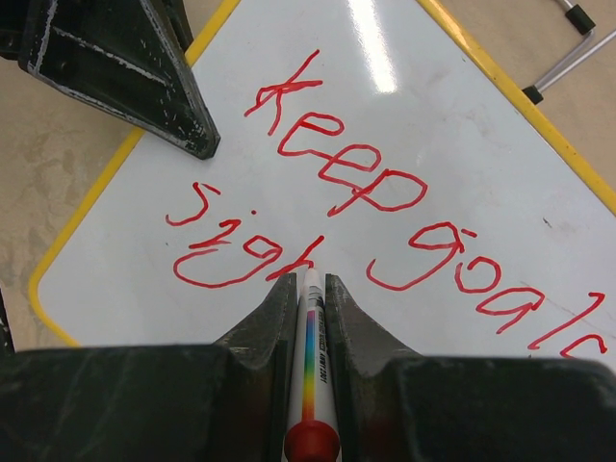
Which has more distance from the camera: point <177, 291> or point <73, 65>?
Options: point <73, 65> | point <177, 291>
Answer: point <177, 291>
Is the distance from the camera to point <149, 266> smaller than the distance from the camera to point <229, 88>?
Options: Yes | No
Answer: No
Find the distance between point <513, 102> and the camera.
Options: 0.083 m | 0.166 m
Answer: 0.166 m
